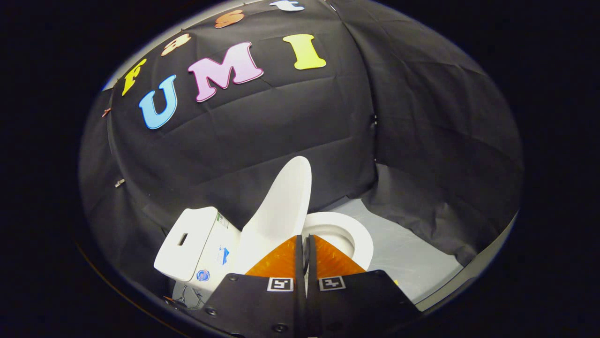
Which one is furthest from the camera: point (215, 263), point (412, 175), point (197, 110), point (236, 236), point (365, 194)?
point (365, 194)

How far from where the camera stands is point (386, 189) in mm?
1052

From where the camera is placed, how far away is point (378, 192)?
3.759 feet

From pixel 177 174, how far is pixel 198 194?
222mm

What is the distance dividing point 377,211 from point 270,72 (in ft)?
4.479

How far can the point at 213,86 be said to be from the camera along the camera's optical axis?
0.556 m

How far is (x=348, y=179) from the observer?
107.9 cm

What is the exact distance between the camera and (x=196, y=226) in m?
0.414

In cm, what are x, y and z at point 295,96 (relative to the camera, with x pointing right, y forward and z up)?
(-4.6, 69.9, 44.9)

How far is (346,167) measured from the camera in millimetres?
1011

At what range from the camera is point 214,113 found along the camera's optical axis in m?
0.638

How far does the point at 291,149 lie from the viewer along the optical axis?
0.851 meters

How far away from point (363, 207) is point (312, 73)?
117.3 centimetres

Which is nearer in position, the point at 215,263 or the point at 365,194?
the point at 215,263

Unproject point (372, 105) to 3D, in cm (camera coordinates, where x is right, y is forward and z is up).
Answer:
(43.6, 79.9, 48.4)

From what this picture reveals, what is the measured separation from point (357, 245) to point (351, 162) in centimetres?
68.8

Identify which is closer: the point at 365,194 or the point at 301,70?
the point at 301,70

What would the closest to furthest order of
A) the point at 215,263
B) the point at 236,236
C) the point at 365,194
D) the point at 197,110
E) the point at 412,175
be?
the point at 215,263 < the point at 236,236 < the point at 197,110 < the point at 412,175 < the point at 365,194

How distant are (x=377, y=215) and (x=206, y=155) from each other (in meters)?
1.280

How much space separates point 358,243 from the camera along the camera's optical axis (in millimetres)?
438

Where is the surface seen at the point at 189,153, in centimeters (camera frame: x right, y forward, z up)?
(-68.2, 69.4, 12.3)

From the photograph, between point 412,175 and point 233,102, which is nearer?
point 233,102

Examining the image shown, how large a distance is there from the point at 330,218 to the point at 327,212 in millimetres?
32
